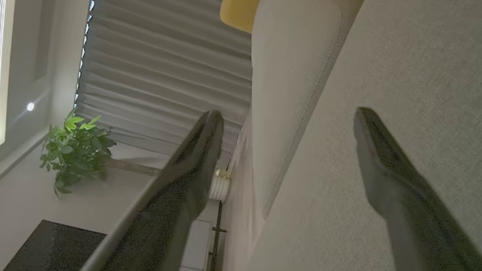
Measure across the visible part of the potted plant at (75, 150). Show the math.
Actual size: about 80.1 cm
Endpoints: (42, 167), (108, 135)
Size in the image = sqrt((108 - 42)^2 + (167 - 135)^2) = 73 px
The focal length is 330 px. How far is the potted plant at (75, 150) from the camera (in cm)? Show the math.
Distance = focal length * actual size / size in the image = 330 * 80.1 / 73 = 362.1 cm
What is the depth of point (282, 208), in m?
0.464
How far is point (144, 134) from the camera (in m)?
4.377
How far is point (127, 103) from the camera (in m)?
4.197
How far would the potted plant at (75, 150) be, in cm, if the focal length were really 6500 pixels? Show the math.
Distance = focal length * actual size / size in the image = 6500 * 80.1 / 73 = 7132.2 cm
